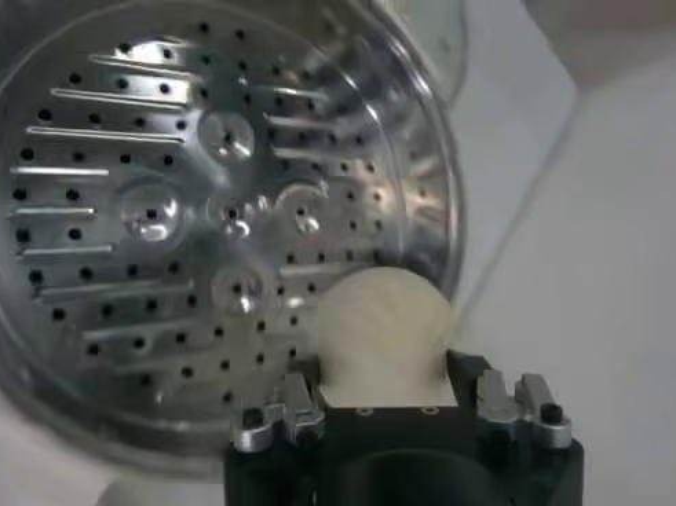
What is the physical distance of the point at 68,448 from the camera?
22.2 cm

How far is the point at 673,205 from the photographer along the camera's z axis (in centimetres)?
48.1

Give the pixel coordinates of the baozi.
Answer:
(384, 330)

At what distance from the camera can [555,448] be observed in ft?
0.46

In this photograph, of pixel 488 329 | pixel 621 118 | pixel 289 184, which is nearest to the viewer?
pixel 289 184

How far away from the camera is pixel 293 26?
13.18 inches

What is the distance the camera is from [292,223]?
1.109ft

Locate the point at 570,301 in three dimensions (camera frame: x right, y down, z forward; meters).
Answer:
(0.265, 0.056, 0.498)

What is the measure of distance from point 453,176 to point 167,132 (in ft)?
0.66

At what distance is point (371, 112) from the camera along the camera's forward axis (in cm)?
35.4

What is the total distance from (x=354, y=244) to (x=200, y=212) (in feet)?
0.39

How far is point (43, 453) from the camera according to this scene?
0.720 ft

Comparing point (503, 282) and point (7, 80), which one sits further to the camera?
point (503, 282)

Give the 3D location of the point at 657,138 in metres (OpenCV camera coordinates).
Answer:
(0.411, -0.148, 0.557)

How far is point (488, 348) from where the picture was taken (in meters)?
0.54

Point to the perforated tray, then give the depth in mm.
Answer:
(183, 220), 304 mm

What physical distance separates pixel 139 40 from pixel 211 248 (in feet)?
0.46

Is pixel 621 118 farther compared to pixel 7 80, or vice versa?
pixel 621 118

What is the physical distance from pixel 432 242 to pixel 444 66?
0.33 meters
